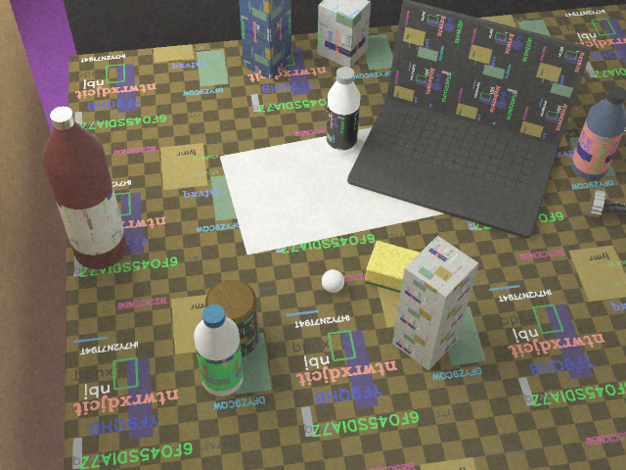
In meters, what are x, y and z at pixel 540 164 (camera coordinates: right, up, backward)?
(0.404, 0.126, -1.603)

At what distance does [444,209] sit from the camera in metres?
1.539

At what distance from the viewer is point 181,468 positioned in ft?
4.155

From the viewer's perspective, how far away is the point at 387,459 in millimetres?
1278

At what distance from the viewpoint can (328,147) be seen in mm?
1629

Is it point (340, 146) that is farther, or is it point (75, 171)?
point (340, 146)

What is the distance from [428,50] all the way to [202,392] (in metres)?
0.723

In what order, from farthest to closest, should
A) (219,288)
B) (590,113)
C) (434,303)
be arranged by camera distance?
(590,113) → (219,288) → (434,303)

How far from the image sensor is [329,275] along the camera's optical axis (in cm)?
142.5

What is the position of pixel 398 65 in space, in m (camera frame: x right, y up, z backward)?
(0.156, 0.310, -1.646)

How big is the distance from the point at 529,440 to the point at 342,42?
0.828 meters

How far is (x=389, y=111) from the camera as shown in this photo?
1.678 metres

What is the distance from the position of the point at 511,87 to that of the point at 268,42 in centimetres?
44.9

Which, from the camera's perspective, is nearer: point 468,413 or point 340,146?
point 468,413

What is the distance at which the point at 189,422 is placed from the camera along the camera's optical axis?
51.53 inches

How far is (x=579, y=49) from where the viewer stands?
150.3cm

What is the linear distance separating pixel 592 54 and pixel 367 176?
0.572 m
